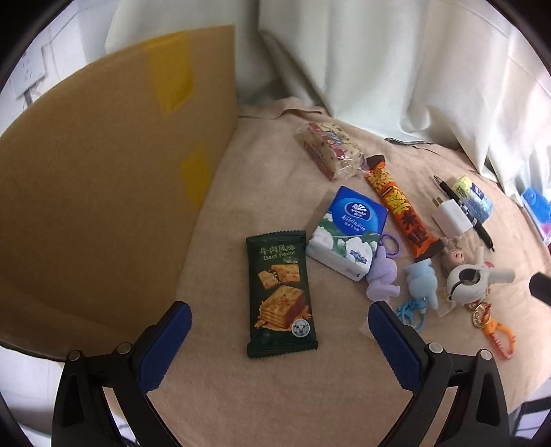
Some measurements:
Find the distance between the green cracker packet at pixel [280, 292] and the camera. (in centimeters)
14.6 cm.
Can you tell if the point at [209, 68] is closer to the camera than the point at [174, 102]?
No.
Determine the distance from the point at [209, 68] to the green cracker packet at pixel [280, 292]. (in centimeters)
20.0 cm.
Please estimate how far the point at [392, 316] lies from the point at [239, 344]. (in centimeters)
10.7 cm.
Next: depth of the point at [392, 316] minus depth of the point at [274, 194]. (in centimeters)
-13.0 cm.
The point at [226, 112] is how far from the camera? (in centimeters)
21.4 cm.
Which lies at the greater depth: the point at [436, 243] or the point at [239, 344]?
The point at [436, 243].
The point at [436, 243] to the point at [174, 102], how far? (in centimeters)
24.9 cm.
